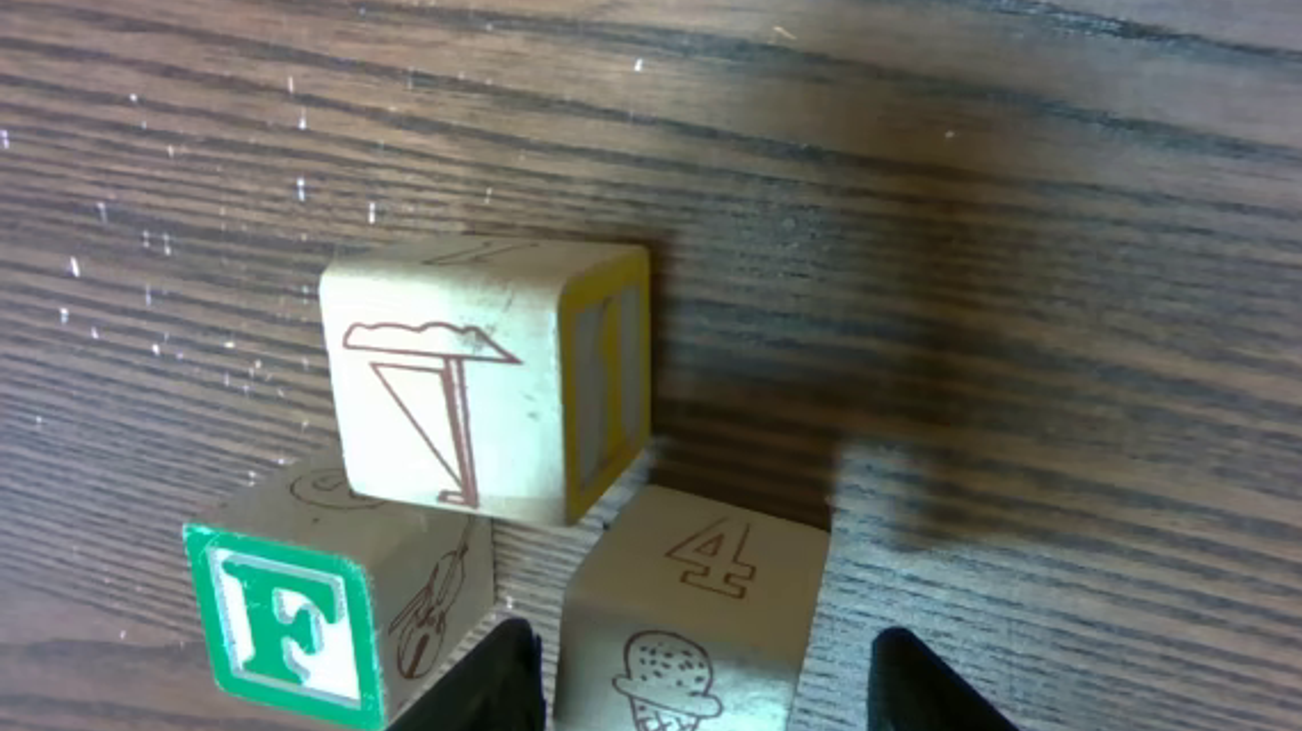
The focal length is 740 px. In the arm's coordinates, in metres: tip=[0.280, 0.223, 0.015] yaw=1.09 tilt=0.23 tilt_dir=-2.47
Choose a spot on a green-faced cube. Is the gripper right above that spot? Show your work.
Green-faced cube: pixel (343, 576)
Going straight down, the gripper lands at: (722, 664)
Error right in the image ≈ -0.051 m
Error up in the image ≈ 0.009 m
Image right, in the arm's axes = (cos(yaw), sin(yaw)) = (cos(1.09), sin(1.09)) = (0.462, 0.887)
Image up, in the arm's axes = (-sin(yaw), cos(yaw)) = (-0.887, 0.462)
Move = error right · image right + error up · image up = -0.051 · (0.462, 0.887) + 0.009 · (-0.887, 0.462) = (-0.032, -0.041) m
New position = tip + move = (0.280, 0.223) + (-0.032, -0.041) = (0.248, 0.182) m
Length of the move = √((-0.032)² + (-0.041)²) = 0.052 m
Lined up (within 0.02 m)? 0.052 ≥ 0.02, so no
